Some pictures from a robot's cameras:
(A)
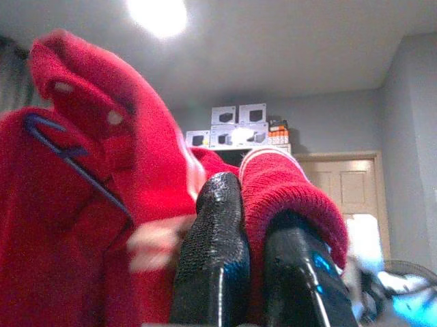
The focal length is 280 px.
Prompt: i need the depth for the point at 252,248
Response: 6.4 centimeters

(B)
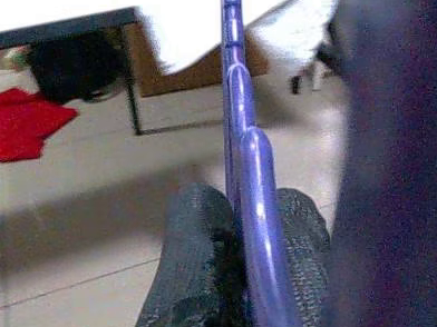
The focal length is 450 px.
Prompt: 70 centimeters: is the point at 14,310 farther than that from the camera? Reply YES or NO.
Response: YES

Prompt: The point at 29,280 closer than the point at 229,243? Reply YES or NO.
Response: NO

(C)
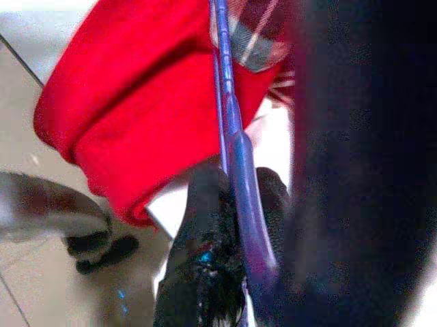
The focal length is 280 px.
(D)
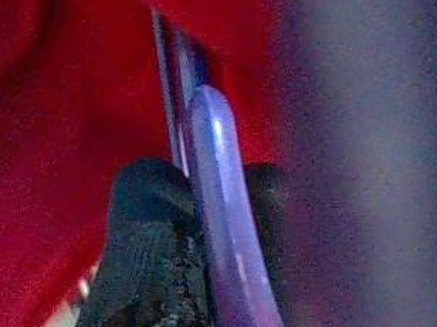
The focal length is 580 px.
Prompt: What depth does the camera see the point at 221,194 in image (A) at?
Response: 7.2 centimeters

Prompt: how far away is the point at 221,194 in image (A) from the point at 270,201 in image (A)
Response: 1.5 centimeters

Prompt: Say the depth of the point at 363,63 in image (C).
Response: 6.5 centimeters

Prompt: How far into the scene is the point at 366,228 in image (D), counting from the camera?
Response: 7.8 centimeters

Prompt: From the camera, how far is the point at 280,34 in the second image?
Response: 57.9 centimeters

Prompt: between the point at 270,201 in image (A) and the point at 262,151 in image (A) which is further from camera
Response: The point at 262,151 in image (A)

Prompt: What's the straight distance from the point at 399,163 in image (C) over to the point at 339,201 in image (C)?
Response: 1.7 centimeters

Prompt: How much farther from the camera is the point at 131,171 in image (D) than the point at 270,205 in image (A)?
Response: 2.6 centimeters

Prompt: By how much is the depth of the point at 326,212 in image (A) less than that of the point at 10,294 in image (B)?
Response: 106.3 centimeters

